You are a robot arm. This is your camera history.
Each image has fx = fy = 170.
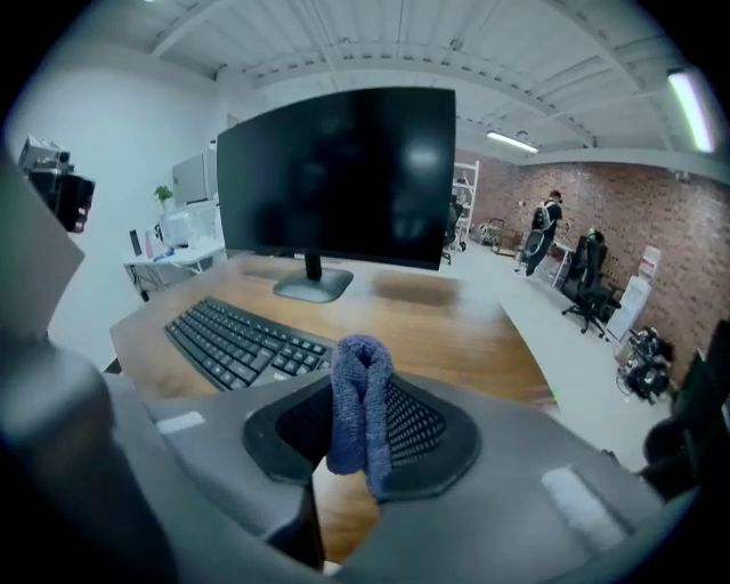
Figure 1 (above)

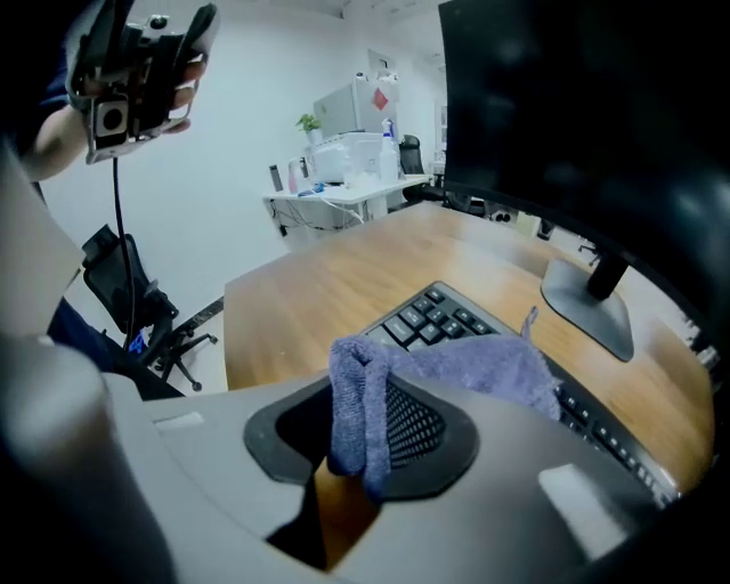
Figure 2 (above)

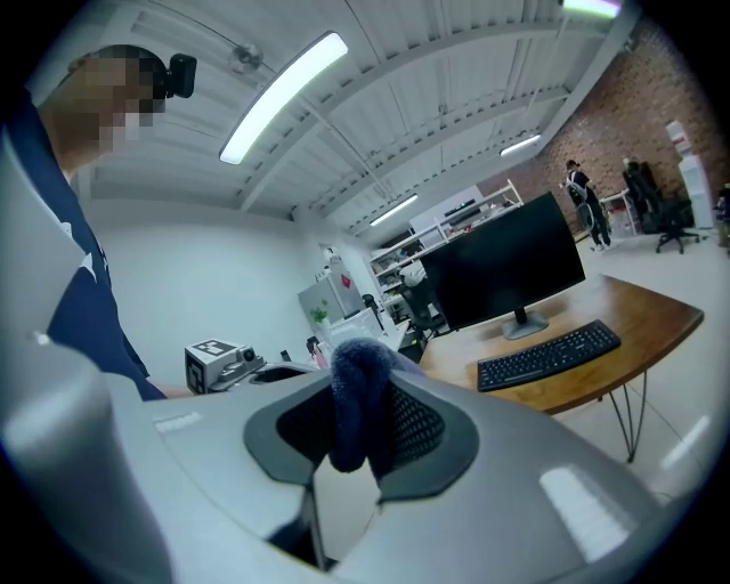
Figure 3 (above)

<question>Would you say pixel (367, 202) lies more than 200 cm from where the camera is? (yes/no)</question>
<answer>Yes</answer>
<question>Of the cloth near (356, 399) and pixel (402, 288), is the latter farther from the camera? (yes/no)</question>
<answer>Yes</answer>
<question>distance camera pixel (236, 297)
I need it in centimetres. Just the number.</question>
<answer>145.4</answer>
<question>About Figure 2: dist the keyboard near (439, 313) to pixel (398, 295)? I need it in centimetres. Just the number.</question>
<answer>6.6</answer>
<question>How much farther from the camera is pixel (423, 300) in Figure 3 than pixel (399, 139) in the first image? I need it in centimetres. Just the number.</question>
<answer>182.7</answer>
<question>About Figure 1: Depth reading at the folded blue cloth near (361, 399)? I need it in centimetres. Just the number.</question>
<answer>7.9</answer>
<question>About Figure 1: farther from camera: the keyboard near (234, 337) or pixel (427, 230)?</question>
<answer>pixel (427, 230)</answer>
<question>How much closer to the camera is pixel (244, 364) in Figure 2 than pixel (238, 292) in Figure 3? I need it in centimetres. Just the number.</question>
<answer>132.7</answer>
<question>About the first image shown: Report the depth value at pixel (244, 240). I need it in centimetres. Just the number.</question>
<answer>42.6</answer>
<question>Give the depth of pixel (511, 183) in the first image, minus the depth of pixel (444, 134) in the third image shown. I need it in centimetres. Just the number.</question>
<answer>133.9</answer>
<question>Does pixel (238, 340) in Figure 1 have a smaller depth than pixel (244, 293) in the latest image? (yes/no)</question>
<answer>Yes</answer>
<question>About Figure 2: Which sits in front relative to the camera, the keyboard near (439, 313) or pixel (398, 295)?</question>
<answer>keyboard near (439, 313)</answer>
